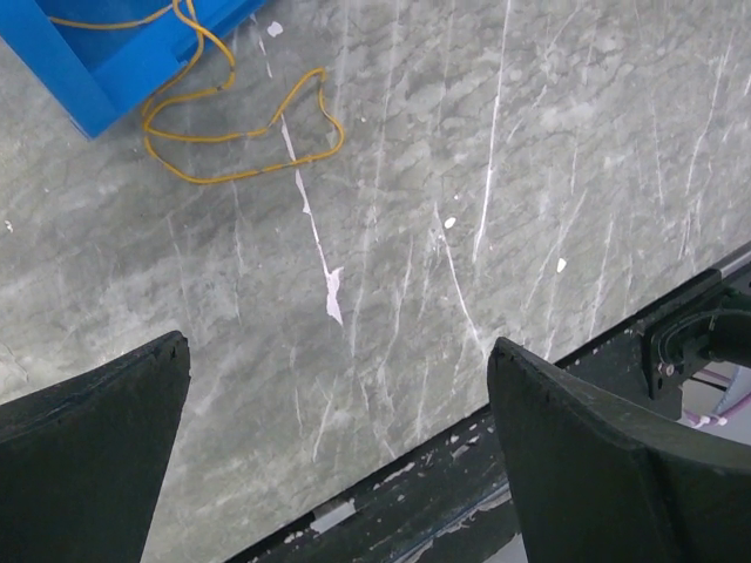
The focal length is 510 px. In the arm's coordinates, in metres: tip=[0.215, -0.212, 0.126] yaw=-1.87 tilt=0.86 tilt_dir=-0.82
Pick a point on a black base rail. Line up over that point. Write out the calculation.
Black base rail: pixel (473, 472)
Going straight down, the gripper lands at: (230, 284)
Error right in the image ≈ 0.168 m
Error up in the image ≈ -0.149 m
Image right, in the arm's axes = (cos(yaw), sin(yaw)) = (cos(-1.87), sin(-1.87)) = (-0.295, -0.956)
Image up, in the arm's axes = (-sin(yaw), cos(yaw)) = (0.956, -0.295)
Move = error right · image right + error up · image up = 0.168 · (-0.295, -0.956) + (-0.149) · (0.956, -0.295) = (-0.192, -0.117) m
New position = tip + move = (0.215, -0.212) + (-0.192, -0.117) = (0.023, -0.329) m
Length of the move = √((-0.192)² + (-0.117)²) = 0.225 m
Lined up already (within 0.02 m)? 0.225 ≥ 0.02, so no
